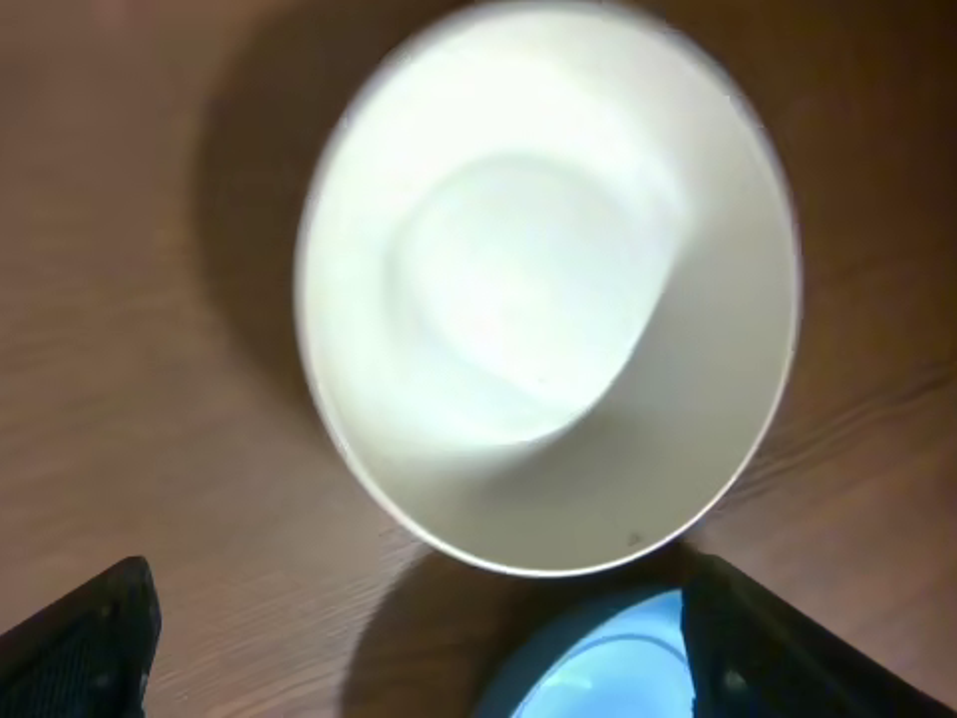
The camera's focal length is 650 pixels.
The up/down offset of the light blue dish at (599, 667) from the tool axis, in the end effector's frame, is 183 mm down.
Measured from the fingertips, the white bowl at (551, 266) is 211 mm away.
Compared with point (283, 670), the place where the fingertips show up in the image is higher.
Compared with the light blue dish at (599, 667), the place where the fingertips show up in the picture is higher.
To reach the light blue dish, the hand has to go right.
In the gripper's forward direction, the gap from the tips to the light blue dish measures 140 mm.
